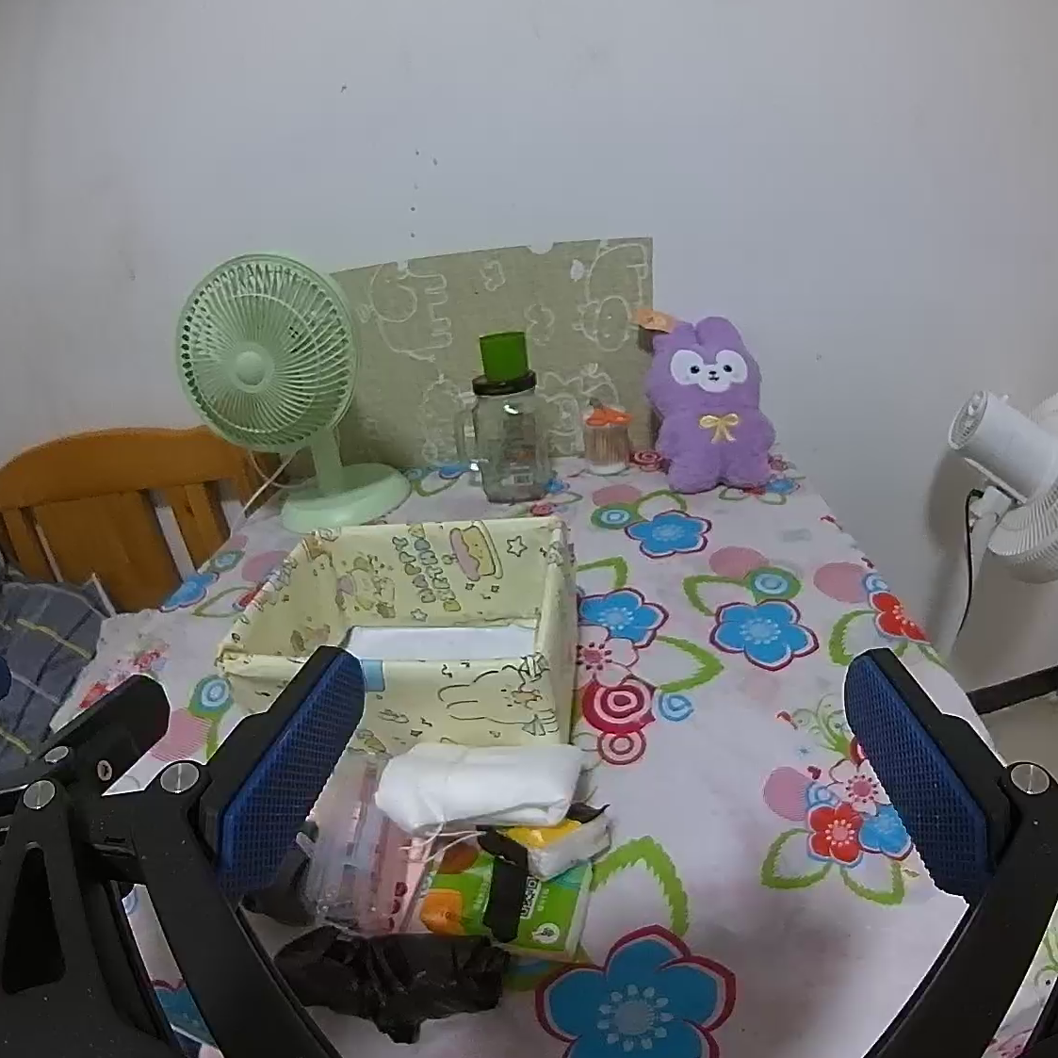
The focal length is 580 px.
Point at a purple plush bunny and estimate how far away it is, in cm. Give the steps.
Position in the image: (704, 375)
Endpoints: (660, 416), (758, 397)
Size in pixels = √((758 − 660)² + (416 − 397)²) = 100 px
True size ≈ 11.8 cm
Depth = focal length × true size / size in pixels = 580 × 11.8 / 100 = 68.4 cm
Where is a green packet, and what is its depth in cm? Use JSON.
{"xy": [458, 889], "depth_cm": 21.8}
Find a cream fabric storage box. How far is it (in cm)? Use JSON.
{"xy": [390, 583], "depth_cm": 41.3}
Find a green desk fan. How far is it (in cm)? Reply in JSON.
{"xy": [265, 328], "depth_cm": 48.7}
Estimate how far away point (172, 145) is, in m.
0.57
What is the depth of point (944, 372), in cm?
75.8
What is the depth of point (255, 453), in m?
0.73
